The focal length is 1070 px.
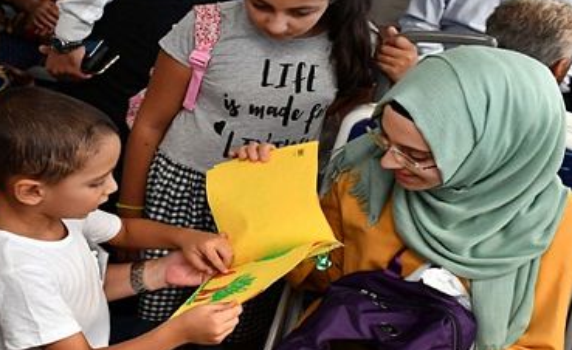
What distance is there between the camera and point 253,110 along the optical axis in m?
2.68

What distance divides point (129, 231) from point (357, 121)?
0.62 m

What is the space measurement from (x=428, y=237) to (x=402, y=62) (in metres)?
0.58

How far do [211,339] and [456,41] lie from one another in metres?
1.16

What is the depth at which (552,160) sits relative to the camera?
7.36ft

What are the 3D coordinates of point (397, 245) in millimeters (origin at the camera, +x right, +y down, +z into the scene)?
(253, 160, 2411)

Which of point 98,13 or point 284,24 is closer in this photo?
point 284,24

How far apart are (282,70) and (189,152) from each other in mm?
329

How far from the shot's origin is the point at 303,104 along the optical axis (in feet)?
8.86

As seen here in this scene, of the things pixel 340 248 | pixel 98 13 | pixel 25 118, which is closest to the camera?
pixel 25 118

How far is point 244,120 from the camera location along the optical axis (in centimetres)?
269

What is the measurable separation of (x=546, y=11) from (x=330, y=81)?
0.67m

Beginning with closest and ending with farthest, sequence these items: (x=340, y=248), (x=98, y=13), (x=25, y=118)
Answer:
(x=25, y=118) → (x=340, y=248) → (x=98, y=13)

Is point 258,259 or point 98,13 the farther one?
point 98,13

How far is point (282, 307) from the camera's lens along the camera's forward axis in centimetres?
265

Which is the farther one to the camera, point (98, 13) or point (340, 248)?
point (98, 13)

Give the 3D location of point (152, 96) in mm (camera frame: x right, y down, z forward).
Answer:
(-339, -200, 2730)

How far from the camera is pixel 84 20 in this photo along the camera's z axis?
10.5 ft

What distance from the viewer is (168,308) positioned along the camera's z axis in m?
2.90

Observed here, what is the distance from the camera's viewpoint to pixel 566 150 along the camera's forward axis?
7.86 ft

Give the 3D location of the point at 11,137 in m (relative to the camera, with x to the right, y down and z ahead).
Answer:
(-0.52, -0.07, 2.05)

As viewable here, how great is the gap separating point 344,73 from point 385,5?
2111 millimetres

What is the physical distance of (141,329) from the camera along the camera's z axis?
3815mm
